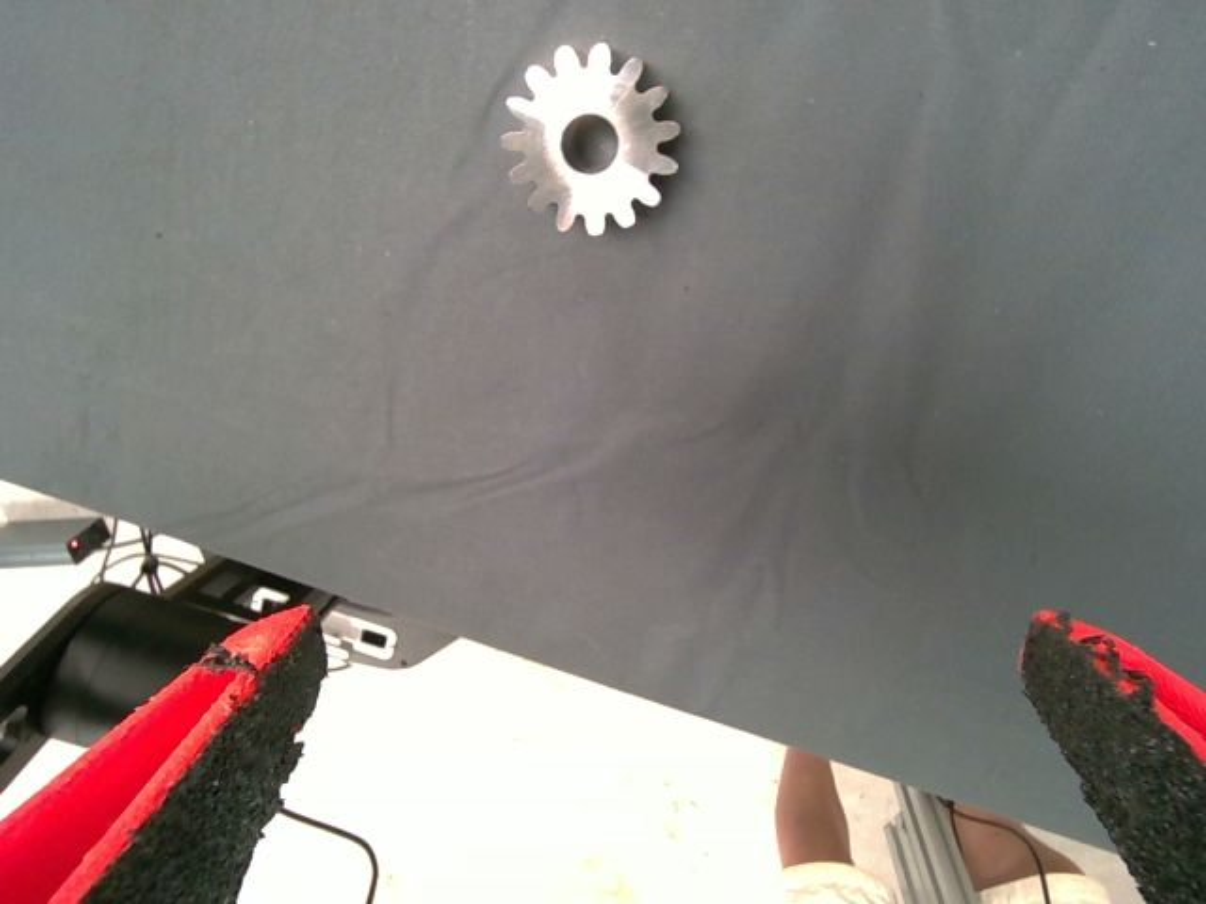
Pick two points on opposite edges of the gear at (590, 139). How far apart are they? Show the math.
Physical span: about 4.9 cm
Opposite edges: (526, 70), (652, 205)
Apparent span = sqrt((652 - 526)^2 + (205 - 70)^2) = 185 px
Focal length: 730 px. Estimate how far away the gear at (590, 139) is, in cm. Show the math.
Distance from the camera = focal length * physical span / apparent span = 730 * 4.9 / 185 = 19.3 cm
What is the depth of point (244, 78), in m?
0.225
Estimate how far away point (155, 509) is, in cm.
30.8
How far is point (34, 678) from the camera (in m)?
0.524
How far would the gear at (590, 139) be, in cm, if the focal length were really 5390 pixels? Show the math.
Distance from the camera = focal length * physical span / apparent span = 5390 * 4.9 / 185 = 142.8 cm
